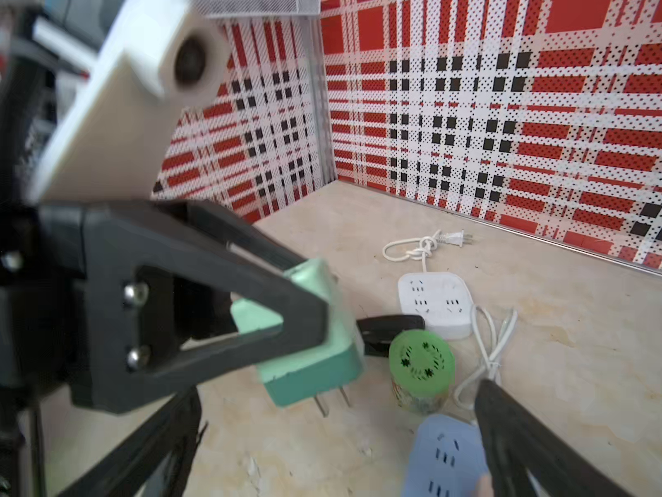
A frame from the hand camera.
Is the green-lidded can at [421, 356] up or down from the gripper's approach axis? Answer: Shift down.
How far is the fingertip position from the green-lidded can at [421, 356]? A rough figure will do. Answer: I estimate 23 centimetres.
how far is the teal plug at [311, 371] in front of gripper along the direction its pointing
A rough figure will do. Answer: Approximately 1 centimetre.
